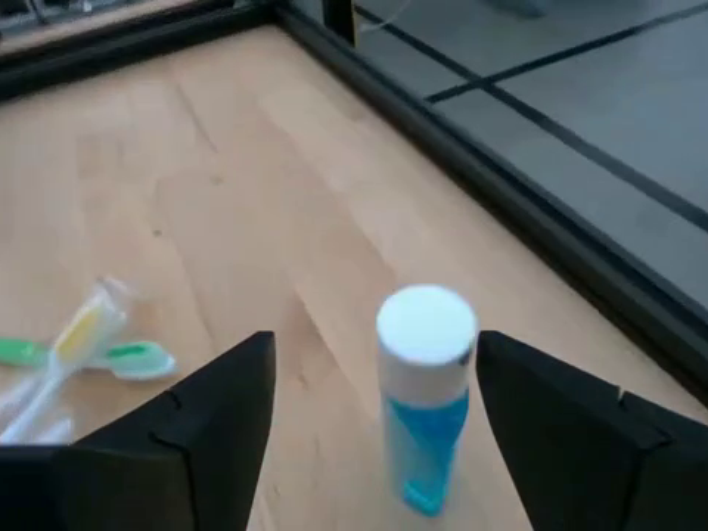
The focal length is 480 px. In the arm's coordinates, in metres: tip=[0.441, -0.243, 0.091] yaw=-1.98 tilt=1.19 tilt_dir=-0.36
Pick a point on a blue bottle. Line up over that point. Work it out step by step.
Blue bottle: pixel (425, 397)
Going straight down, the gripper lands at: (377, 364)
Error right in the image ≈ 0.010 m
Error up in the image ≈ -0.006 m
Image right, in the arm's axes = (cos(yaw), sin(yaw)) = (cos(-1.98), sin(-1.98)) = (-0.398, -0.917)
Image up, in the arm's axes = (-sin(yaw), cos(yaw)) = (0.917, -0.398)
Move = error right · image right + error up · image up = 0.010 · (-0.398, -0.917) + (-0.006) · (0.917, -0.398) = (-0.009, -0.007) m
New position = tip + move = (0.441, -0.243) + (-0.009, -0.007) = (0.432, -0.250) m
Length of the move = √((-0.009)² + (-0.007)²) = 0.011 m
Lined up before moving (within 0.02 m)? 0.011 < 0.02, so yes
